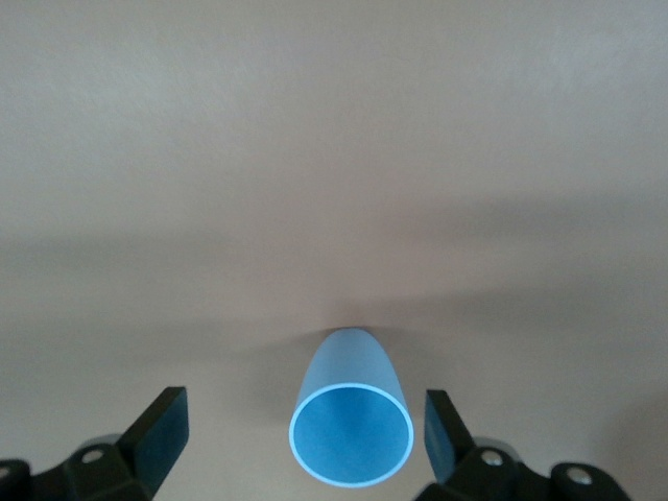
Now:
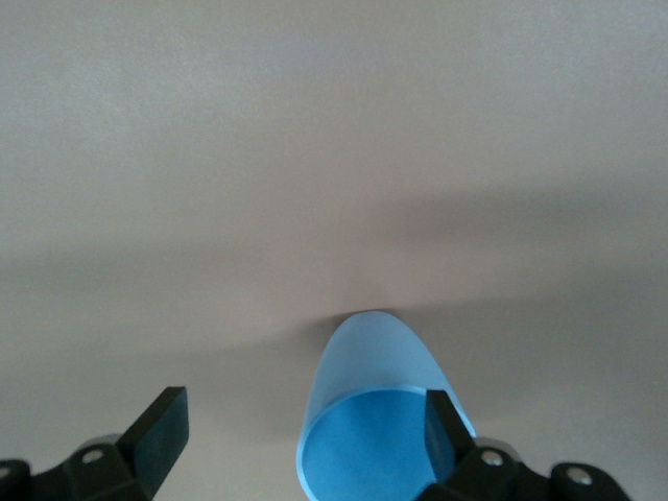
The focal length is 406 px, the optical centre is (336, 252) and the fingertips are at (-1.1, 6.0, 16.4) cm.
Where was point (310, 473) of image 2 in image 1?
[300, 448]
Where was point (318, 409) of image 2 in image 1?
[306, 396]
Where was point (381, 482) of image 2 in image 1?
[353, 461]
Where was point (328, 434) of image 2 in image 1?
[313, 418]
